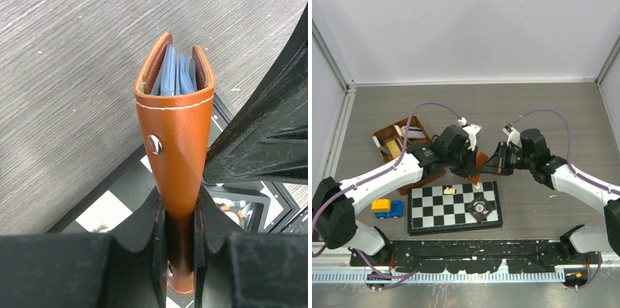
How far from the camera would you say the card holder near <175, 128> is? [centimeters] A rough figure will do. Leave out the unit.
8
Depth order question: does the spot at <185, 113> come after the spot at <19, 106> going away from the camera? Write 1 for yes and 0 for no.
0
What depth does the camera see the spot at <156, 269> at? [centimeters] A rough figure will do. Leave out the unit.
7
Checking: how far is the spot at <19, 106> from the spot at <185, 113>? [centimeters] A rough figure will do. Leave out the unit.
20
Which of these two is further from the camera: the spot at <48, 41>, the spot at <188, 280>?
spot at <48, 41>
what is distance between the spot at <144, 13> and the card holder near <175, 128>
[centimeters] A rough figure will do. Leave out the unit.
20
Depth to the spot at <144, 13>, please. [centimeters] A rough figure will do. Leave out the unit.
25
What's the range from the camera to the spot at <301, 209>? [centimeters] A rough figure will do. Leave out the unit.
33
